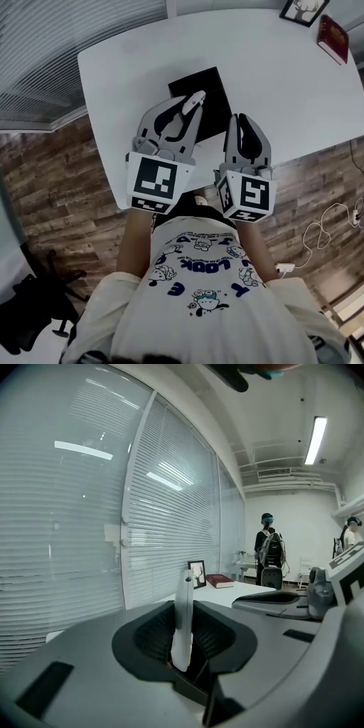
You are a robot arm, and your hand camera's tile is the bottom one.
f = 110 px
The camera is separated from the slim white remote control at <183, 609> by 8.3 cm.
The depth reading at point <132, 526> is 46.5 cm.
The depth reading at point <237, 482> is 217.6 cm.
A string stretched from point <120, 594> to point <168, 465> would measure 78.9 cm.
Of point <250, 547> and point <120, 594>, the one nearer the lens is point <120, 594>.
